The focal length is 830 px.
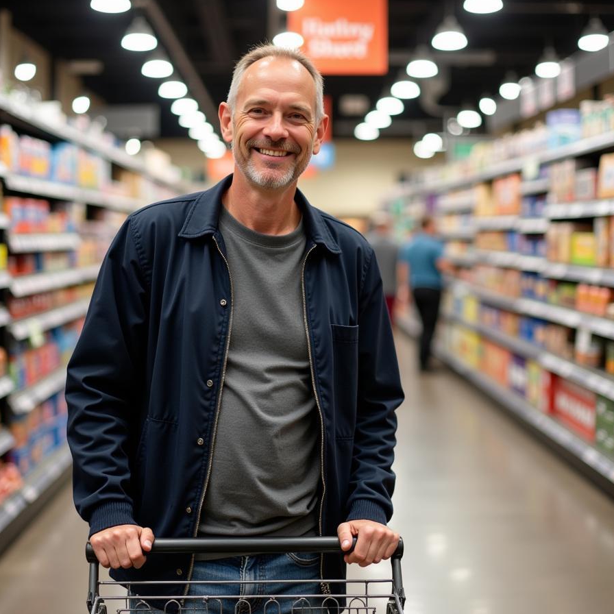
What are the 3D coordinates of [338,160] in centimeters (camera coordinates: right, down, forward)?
(94, -442, 2515)

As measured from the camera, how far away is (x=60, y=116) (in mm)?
6208

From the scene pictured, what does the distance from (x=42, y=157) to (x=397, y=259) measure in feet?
23.9

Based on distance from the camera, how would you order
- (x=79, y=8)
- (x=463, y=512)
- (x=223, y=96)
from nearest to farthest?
(x=463, y=512)
(x=79, y=8)
(x=223, y=96)

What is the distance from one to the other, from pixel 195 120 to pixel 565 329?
1136 cm

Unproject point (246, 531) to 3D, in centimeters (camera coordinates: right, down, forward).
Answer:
(-13, 47, 173)

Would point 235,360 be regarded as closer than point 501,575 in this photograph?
Yes

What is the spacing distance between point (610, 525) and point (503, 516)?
62 cm

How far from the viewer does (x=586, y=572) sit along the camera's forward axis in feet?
13.9

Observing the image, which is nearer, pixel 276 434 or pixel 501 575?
pixel 276 434

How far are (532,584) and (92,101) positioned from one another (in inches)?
707

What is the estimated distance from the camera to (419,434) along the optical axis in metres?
7.24

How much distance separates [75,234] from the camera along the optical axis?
6436mm

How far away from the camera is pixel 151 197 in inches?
418

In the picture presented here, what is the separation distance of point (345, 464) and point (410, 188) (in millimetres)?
15090

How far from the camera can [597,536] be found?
4.74 meters

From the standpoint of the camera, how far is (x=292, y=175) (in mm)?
1775

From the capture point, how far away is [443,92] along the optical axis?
17.9 m

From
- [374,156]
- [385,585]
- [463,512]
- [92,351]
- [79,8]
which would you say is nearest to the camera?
[92,351]

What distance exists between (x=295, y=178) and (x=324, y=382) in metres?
0.44

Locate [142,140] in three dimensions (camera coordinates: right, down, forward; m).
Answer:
(-4.83, -4.87, 24.35)

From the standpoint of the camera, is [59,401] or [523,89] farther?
[523,89]

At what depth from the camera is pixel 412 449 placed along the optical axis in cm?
671
